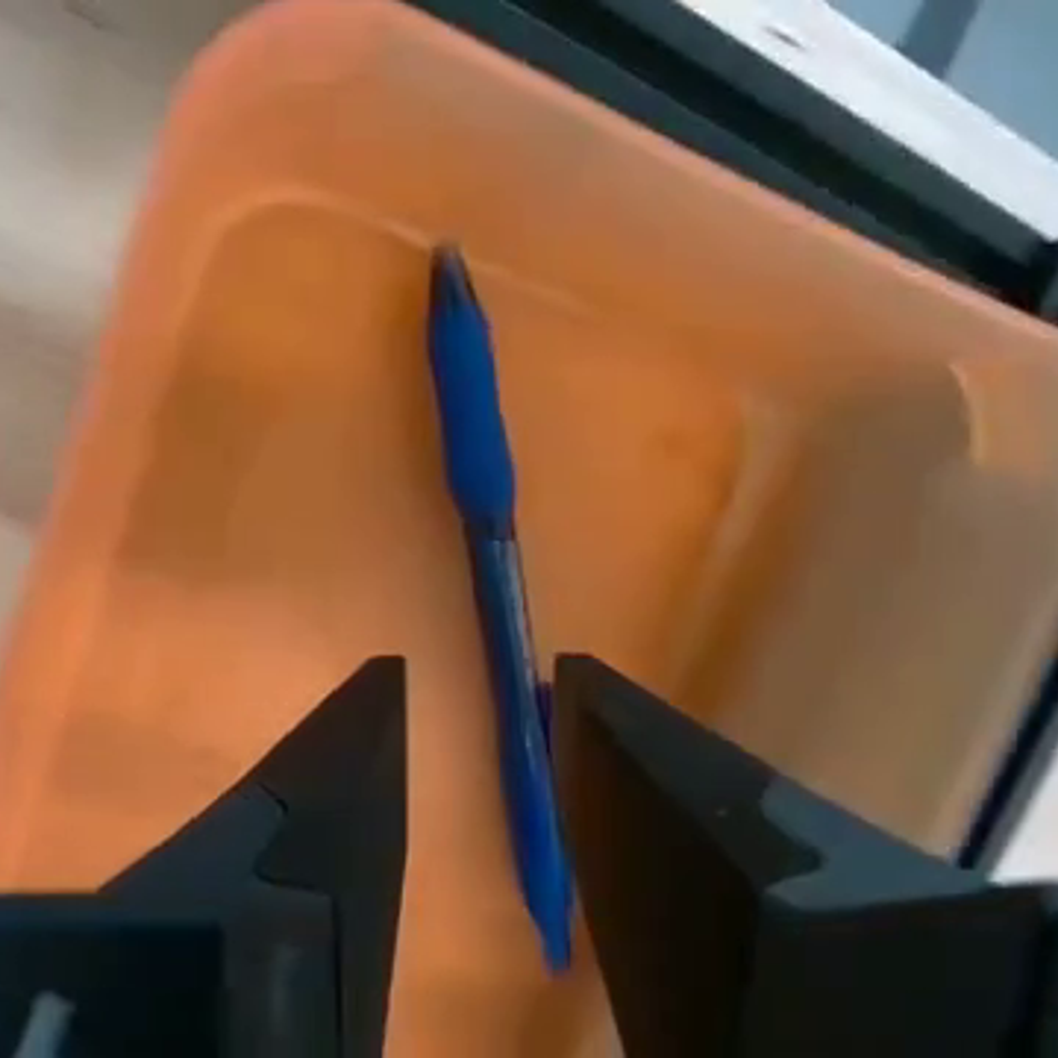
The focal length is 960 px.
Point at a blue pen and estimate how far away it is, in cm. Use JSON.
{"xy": [477, 454], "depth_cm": 16.4}
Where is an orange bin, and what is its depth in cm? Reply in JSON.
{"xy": [815, 439], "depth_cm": 18.0}
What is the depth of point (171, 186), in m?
0.147
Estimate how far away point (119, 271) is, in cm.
15.2
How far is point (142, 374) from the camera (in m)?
0.156
